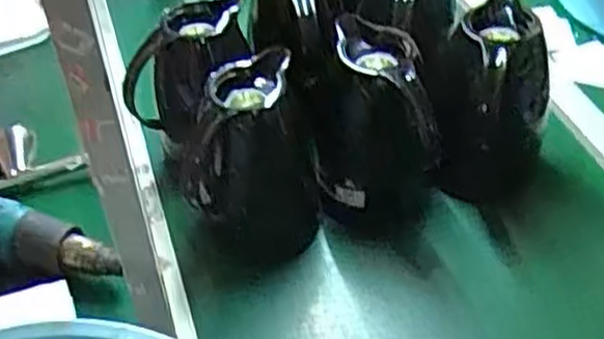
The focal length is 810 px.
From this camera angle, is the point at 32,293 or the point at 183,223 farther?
the point at 183,223

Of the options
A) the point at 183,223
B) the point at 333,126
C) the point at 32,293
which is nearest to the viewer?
the point at 32,293

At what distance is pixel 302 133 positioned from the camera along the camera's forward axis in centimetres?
89.1

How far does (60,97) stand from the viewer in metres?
1.061

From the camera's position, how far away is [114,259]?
0.823m

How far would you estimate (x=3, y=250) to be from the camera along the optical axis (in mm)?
843

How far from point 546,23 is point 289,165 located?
45.0cm

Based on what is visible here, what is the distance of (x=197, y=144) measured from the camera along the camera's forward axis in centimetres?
92.7

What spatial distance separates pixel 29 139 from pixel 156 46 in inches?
9.03

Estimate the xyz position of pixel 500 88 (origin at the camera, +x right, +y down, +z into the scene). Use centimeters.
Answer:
(20.6, -8.4, 85.9)

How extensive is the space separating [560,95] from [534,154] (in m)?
0.101

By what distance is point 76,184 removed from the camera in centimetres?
95.0

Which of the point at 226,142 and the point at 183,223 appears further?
the point at 183,223

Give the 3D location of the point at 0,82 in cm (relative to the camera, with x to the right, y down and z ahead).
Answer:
(-41.5, -12.0, 108.4)

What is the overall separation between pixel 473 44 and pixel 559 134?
0.167 m

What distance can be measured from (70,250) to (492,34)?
49.3 cm

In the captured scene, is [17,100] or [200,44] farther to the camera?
[17,100]

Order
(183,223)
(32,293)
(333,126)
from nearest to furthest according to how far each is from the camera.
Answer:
(32,293) → (333,126) → (183,223)

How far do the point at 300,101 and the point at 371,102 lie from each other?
7.3 centimetres

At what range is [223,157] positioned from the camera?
3.061 ft

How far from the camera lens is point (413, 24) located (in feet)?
3.193

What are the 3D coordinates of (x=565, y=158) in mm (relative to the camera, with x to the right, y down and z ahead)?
(287, -12, 909)

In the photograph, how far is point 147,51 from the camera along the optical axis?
2.820 feet
